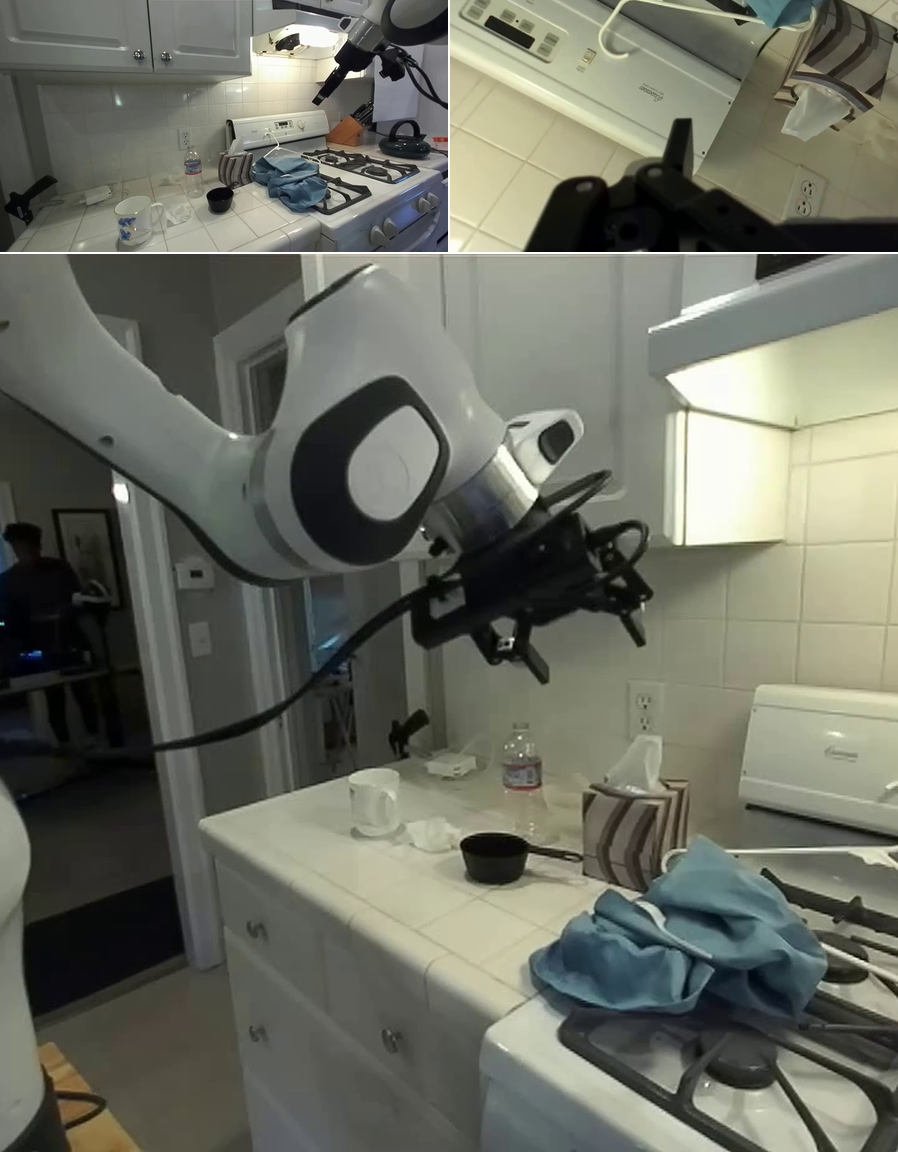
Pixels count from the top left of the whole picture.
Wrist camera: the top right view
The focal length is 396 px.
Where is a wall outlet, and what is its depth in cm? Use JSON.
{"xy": [804, 196], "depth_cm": 76.5}
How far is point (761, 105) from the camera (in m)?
0.818
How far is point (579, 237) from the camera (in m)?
0.087
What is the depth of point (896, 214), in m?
0.817
